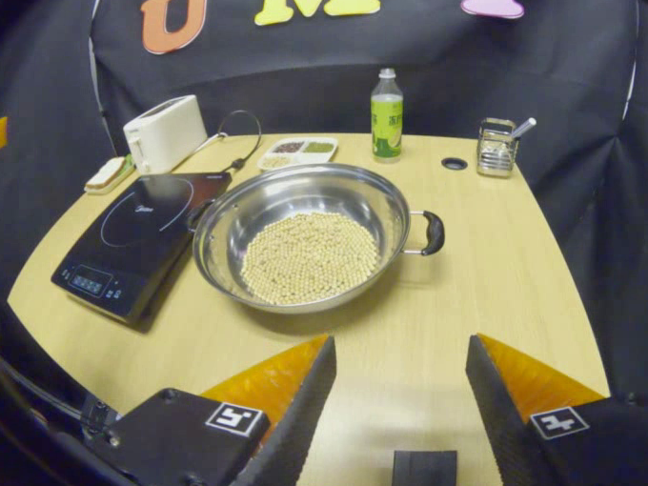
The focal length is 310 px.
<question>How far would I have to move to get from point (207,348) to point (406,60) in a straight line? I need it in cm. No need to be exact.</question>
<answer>That's roughly 82cm.</answer>
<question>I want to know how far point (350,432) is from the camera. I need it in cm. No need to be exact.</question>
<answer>Roughly 23cm from the viewpoint.</answer>
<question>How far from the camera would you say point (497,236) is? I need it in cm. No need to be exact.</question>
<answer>Somewhere near 40cm.</answer>
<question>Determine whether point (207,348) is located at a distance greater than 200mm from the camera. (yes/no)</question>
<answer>Yes.</answer>
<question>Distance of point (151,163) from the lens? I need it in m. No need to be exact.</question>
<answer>The depth is 0.66m.</answer>
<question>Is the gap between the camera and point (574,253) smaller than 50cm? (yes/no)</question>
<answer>No.</answer>
